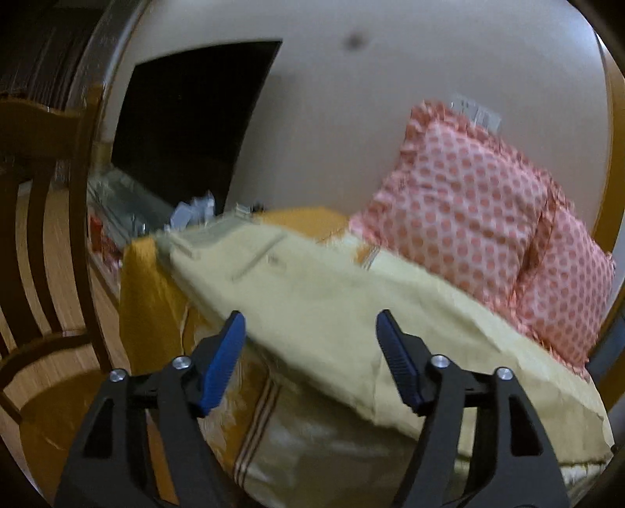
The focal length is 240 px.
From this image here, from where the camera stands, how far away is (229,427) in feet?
0.609

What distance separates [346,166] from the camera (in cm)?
73.2

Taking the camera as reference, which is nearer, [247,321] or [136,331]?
[247,321]

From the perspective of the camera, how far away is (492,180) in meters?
0.473

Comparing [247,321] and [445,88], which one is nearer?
[247,321]

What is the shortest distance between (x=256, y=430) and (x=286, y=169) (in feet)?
2.655

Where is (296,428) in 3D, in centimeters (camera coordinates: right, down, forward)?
(-1.3, 14.1, 15.9)

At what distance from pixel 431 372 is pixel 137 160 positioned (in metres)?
1.546

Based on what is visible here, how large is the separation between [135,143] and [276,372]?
1.527 meters

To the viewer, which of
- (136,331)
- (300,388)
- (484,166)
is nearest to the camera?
(300,388)

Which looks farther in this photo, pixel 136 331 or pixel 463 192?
pixel 463 192

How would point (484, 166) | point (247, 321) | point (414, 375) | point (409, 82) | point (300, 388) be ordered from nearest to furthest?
1. point (414, 375)
2. point (300, 388)
3. point (247, 321)
4. point (484, 166)
5. point (409, 82)

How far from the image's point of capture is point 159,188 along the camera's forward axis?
0.941 metres

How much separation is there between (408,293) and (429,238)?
0.820ft

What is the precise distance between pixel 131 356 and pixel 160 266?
22.6 cm

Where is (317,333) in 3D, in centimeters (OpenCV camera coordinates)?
(0.5, 6.8, 20.4)

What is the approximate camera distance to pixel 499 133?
18.84 inches

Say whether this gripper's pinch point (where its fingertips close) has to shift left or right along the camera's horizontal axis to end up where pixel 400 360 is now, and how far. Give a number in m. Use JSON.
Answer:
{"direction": "right", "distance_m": 0.034}

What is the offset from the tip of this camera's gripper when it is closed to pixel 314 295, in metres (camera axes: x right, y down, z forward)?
(0.003, 0.008, 0.128)

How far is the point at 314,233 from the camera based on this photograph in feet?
1.646

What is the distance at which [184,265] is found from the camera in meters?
0.216

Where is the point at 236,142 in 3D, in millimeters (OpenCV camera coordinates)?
(-243, -367, 686)

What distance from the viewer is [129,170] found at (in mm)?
1088

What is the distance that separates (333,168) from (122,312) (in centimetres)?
70.7

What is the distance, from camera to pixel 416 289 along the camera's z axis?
0.373 metres

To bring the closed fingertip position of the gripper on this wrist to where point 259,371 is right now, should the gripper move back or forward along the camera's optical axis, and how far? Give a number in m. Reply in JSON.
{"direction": "forward", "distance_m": 0.039}

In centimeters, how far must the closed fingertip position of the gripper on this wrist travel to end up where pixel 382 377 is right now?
9.1
